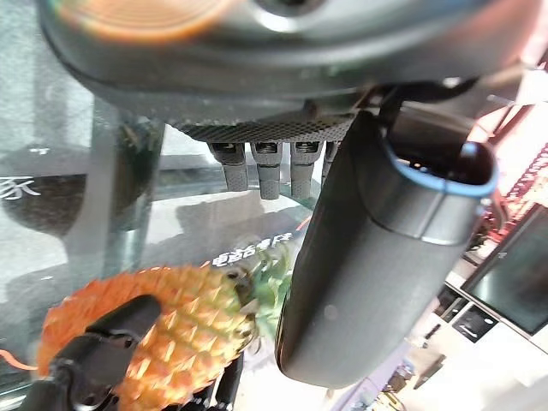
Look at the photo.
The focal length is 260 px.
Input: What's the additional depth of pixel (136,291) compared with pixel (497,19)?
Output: 11.5 centimeters
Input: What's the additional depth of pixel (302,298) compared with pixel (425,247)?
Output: 2.2 centimeters
